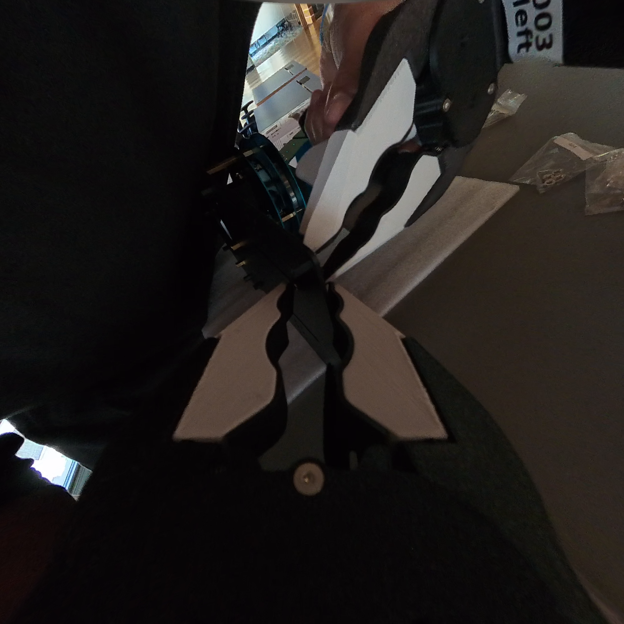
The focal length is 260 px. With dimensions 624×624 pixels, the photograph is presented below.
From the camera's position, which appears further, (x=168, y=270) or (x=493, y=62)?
(x=168, y=270)

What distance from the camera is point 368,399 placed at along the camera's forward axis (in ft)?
0.236

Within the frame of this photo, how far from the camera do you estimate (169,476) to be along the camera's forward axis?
56 millimetres

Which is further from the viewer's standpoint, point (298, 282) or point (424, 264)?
point (424, 264)

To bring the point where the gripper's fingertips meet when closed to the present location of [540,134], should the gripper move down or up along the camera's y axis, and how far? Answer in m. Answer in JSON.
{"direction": "up", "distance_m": 0.154}

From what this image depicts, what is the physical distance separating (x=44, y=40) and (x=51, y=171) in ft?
0.193

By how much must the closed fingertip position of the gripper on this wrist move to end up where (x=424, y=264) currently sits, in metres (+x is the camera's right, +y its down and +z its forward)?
(0.098, -0.026, 0.074)

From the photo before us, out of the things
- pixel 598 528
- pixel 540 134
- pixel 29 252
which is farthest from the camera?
pixel 540 134

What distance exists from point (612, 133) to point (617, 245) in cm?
12.4

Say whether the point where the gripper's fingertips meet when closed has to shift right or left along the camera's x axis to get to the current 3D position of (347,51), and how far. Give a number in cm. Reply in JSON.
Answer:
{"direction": "right", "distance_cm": 2.1}

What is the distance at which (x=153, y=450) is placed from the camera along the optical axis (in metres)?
0.060

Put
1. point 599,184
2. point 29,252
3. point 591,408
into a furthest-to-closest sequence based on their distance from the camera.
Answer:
point 599,184 > point 29,252 > point 591,408

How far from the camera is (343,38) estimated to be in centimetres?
14.8

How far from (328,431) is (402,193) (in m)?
0.162

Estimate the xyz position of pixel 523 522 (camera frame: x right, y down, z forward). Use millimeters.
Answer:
(39, 39, 49)

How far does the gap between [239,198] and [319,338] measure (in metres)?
0.097

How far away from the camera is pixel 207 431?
6.4 centimetres

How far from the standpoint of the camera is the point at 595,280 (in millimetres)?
162

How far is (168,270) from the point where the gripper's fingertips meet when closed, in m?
0.149

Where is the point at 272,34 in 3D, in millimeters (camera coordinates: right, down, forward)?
(-713, -5055, 4765)

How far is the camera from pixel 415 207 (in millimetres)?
162

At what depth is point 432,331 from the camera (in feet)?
0.629

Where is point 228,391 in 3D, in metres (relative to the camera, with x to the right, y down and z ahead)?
(-0.024, 0.022, 0.074)

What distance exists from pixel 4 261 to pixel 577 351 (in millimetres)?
324

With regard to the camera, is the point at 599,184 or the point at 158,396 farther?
the point at 599,184

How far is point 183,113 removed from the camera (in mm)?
185

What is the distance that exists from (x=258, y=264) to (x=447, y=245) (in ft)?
0.530
